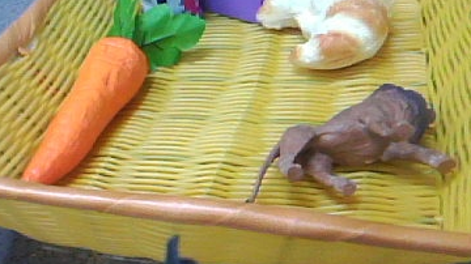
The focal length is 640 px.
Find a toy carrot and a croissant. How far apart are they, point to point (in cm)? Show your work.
Toy carrot: at (145, 41), depth ≈ 44.9 cm
Croissant: at (340, 5), depth ≈ 42.8 cm
Offset in the image plane ≈ 13.1 cm
Depth offset = 44.9 − 42.8 = 2.1 cm
Distance = √(offset in the image plane² + depth offset²) = √(13.1² + 2.1²) = 13.3 cm
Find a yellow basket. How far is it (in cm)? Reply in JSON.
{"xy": [172, 169], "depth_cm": 36.6}
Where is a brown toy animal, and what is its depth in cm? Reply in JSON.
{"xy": [378, 130], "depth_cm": 33.2}
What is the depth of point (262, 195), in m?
0.341
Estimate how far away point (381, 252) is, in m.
0.253
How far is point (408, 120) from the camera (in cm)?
33.6
